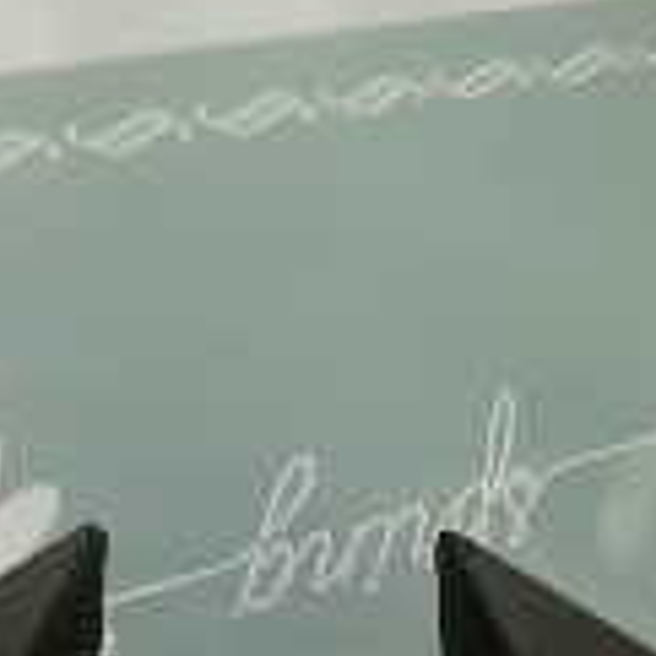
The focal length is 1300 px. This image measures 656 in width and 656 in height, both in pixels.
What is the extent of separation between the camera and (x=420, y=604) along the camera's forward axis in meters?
0.358

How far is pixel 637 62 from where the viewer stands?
39.0 cm

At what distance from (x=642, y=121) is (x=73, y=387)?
0.188 m

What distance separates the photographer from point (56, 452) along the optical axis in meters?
0.315

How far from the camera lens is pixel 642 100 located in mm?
391

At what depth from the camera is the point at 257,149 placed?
339mm

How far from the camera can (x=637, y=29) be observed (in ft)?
1.280

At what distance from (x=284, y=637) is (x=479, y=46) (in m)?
0.171

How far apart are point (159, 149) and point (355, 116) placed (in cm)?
5.6

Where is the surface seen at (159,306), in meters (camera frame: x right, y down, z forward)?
(-0.042, -0.005, 0.327)

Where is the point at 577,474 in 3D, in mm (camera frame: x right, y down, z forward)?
(73, 43, 380)

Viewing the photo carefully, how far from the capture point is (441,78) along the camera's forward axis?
0.362 m

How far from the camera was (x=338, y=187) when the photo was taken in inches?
13.73

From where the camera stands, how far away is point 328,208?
1.140 feet

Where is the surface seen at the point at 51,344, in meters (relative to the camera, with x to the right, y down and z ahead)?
(-0.067, 0.004, 0.316)

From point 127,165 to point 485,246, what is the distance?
10.5cm
